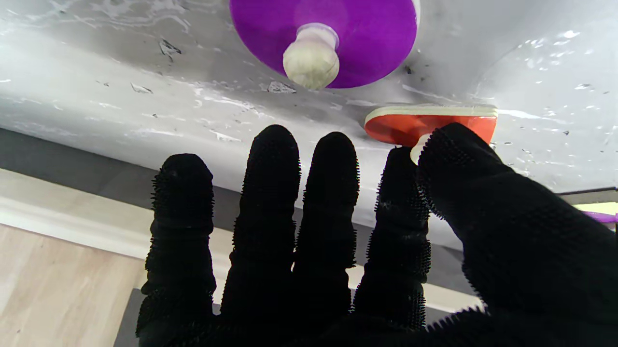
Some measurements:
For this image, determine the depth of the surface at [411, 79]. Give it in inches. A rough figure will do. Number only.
3
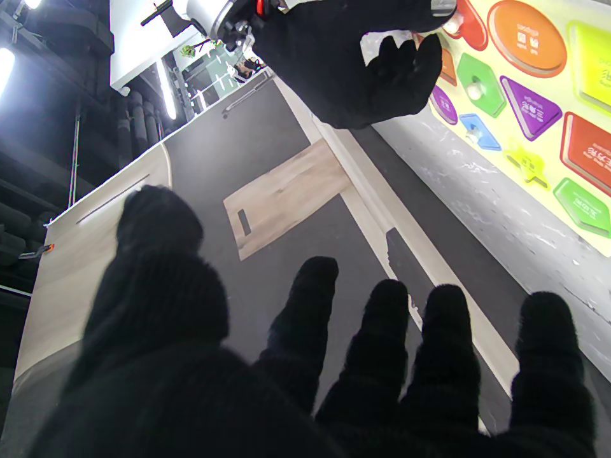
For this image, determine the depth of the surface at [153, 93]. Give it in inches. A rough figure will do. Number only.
150
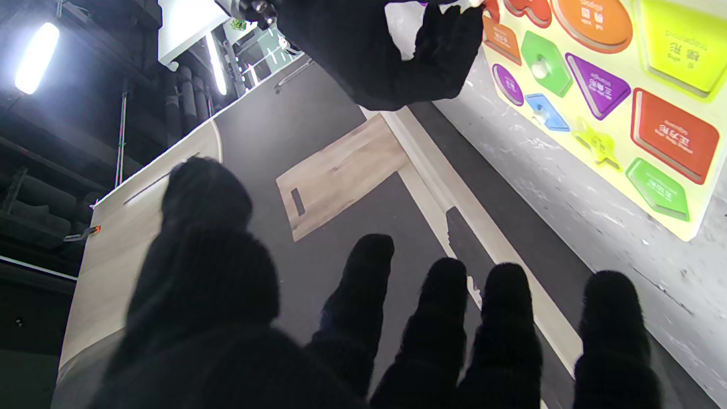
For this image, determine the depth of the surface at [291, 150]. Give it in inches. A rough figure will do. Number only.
38
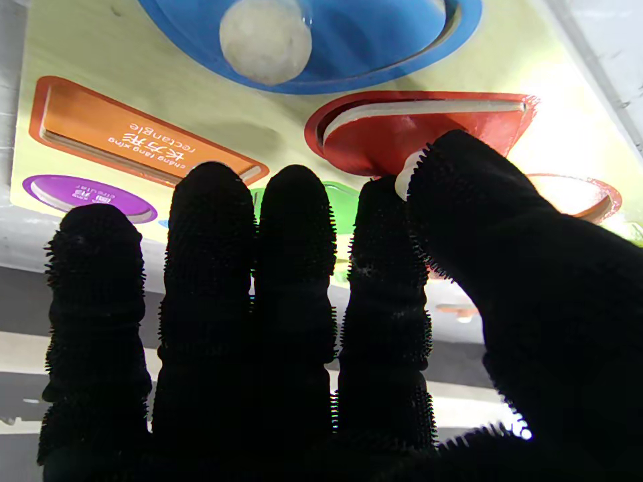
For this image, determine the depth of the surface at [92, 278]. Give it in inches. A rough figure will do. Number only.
3
